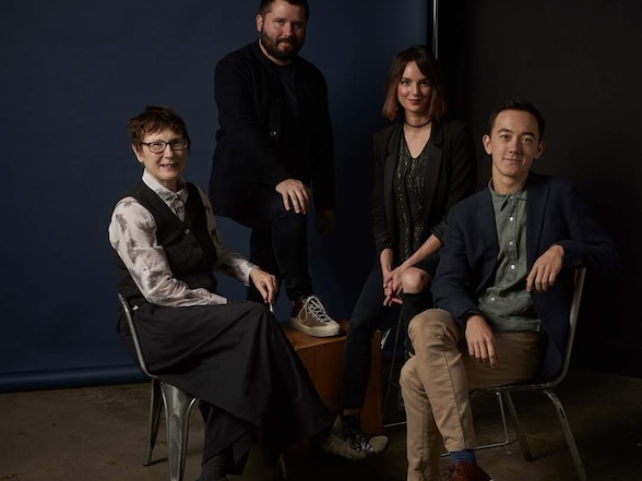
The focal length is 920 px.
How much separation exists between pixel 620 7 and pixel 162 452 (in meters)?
2.91

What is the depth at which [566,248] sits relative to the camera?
2994 mm

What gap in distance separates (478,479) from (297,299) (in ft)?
3.80

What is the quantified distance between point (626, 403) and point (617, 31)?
5.79ft

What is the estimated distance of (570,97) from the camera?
4542 millimetres

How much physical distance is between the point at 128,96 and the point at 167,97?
19 cm

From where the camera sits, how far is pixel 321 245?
483cm

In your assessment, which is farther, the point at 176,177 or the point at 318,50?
the point at 318,50

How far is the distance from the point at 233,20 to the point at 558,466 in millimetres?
2615

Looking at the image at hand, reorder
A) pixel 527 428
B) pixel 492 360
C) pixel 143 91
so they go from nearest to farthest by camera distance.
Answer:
pixel 492 360
pixel 527 428
pixel 143 91

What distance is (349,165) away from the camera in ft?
15.7

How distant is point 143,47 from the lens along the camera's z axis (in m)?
4.54

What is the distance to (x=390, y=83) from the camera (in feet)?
12.4

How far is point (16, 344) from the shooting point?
15.2ft

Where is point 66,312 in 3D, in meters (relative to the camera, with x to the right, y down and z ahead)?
(-1.26, 0.36, 4.65)

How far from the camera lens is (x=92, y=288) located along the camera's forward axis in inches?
183

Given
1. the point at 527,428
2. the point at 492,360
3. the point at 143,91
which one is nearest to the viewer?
the point at 492,360

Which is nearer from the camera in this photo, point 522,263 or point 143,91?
point 522,263

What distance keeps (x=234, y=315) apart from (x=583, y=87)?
7.65 ft

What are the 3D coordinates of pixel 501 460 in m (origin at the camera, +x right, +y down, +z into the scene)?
(0.71, 0.86, 3.56)

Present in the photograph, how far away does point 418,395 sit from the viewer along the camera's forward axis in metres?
3.00

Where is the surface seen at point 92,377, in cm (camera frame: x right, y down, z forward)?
(-113, 68, 463)

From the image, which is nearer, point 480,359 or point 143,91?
point 480,359
